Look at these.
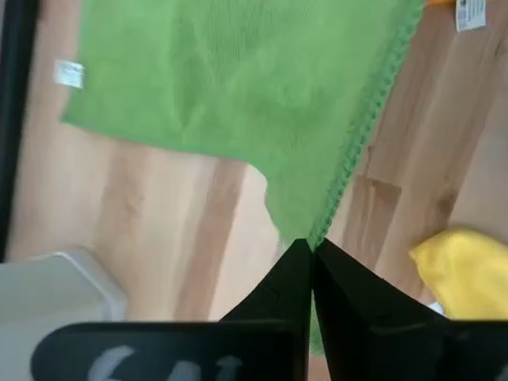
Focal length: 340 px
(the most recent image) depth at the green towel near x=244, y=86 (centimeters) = 28.6
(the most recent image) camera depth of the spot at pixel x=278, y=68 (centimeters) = 27.8
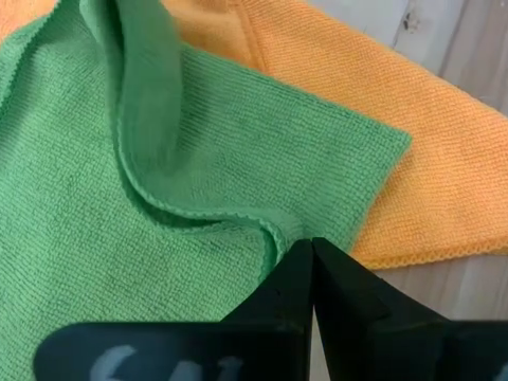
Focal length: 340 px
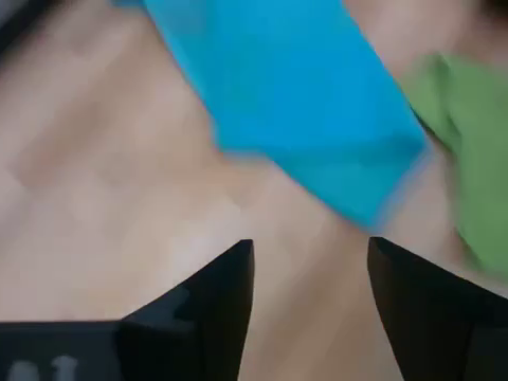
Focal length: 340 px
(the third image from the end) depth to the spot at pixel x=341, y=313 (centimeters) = 7.0
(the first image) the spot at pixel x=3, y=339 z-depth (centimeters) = 22.7
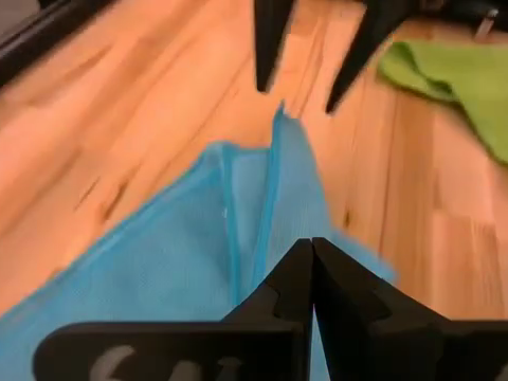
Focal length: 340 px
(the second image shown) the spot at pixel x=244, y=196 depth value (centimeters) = 13.7
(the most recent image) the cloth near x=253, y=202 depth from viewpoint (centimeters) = 22.3
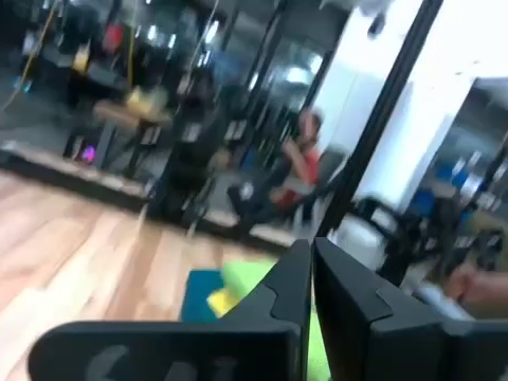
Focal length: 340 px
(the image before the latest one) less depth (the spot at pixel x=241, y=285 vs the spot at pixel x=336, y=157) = spot at pixel x=241, y=285
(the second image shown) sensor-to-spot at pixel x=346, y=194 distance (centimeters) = 12.7
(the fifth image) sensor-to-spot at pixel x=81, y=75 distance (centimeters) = 360.3
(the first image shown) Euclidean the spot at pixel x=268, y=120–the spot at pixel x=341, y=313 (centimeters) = 23.2
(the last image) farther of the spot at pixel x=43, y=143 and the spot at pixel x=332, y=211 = spot at pixel x=43, y=143
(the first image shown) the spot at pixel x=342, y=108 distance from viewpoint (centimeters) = 27.1
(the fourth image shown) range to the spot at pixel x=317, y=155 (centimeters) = 26.3
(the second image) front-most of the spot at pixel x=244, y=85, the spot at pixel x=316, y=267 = spot at pixel x=316, y=267
